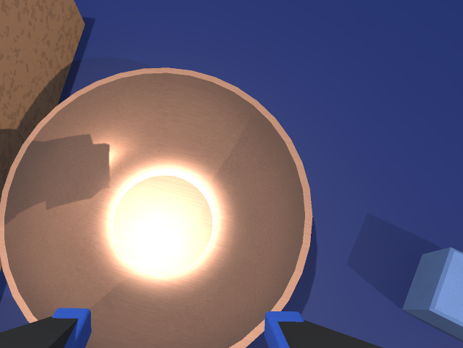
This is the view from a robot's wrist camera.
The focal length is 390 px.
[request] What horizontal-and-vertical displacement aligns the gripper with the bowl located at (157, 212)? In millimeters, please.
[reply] 12 millimetres to the left / 5 millimetres up
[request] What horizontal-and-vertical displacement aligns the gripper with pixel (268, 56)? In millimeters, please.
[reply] 55 millimetres to the right / 94 millimetres up
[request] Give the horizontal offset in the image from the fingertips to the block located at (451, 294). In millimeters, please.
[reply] 116 millimetres to the right
